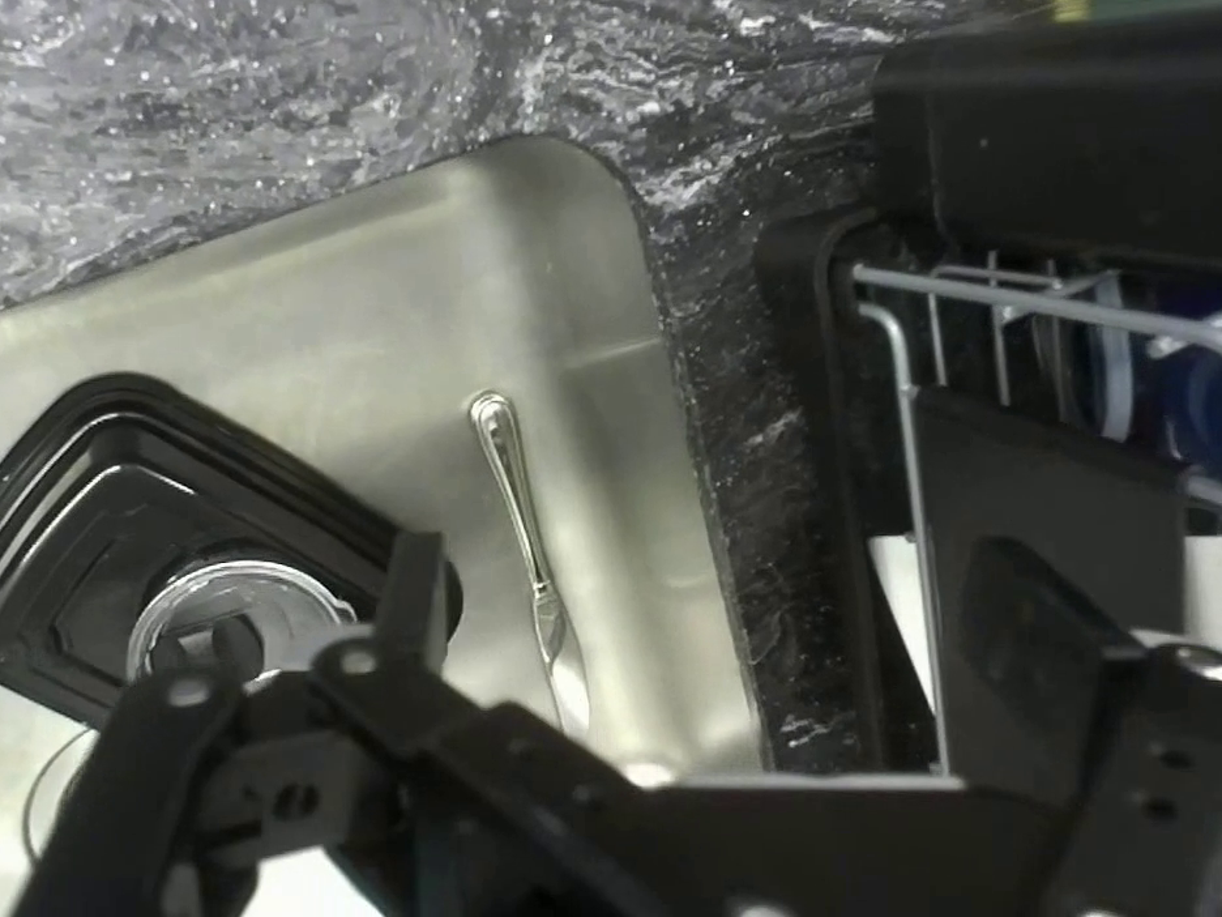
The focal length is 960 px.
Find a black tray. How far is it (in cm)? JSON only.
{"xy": [135, 487], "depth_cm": 37.8}
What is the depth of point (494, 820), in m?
0.086
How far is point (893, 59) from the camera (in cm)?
27.2
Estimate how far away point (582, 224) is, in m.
0.362
